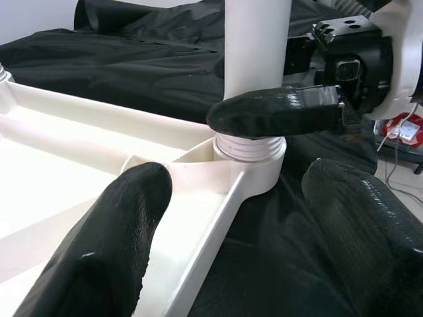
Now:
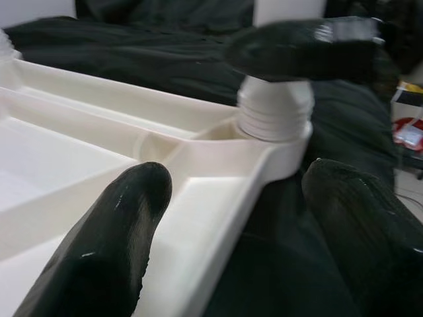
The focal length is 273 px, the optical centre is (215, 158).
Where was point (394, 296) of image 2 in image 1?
on the gripper
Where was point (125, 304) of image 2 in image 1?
on the gripper
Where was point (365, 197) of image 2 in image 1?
on the gripper
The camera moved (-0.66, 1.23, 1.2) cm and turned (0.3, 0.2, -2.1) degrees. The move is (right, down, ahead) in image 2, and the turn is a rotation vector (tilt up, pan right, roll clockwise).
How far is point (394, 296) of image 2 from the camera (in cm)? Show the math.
Match in image 1: it moves with the camera, so can't triangulate
Depth by eye: about 6.1 cm
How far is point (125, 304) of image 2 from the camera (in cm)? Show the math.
Match in image 1: it moves with the camera, so can't triangulate
Depth by eye: about 6.4 cm
